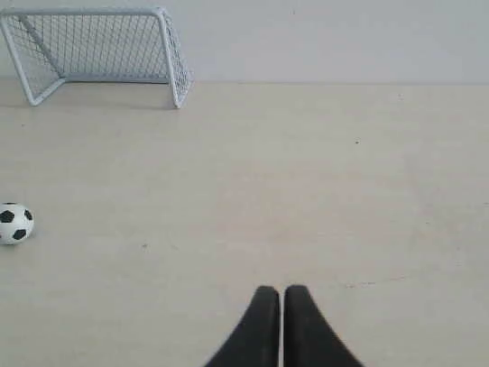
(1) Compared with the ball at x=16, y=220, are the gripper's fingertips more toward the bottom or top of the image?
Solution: bottom
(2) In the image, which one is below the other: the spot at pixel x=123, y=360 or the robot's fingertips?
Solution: the spot at pixel x=123, y=360
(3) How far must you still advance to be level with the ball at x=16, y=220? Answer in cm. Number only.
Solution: 24.6
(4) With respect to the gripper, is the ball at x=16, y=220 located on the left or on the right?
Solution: left
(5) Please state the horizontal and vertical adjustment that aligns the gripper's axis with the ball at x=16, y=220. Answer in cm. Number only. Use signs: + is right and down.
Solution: -22.2, 7.7
